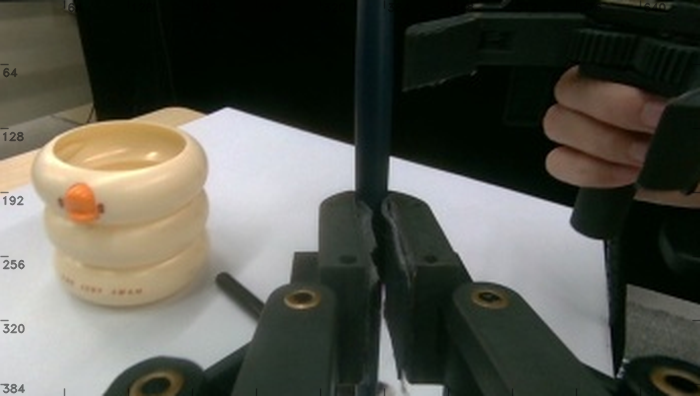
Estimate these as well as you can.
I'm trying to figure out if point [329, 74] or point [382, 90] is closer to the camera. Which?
Point [382, 90].
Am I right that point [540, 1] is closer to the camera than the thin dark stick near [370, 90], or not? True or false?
False.
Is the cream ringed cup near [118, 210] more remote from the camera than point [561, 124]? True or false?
True.
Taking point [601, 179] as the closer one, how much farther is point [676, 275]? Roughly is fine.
15 cm.
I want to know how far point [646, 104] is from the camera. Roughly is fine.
18 cm.
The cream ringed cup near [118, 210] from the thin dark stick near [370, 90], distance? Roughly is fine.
21 cm.
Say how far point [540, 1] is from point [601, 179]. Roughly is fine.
8 cm.
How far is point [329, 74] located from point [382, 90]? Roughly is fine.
106 cm.
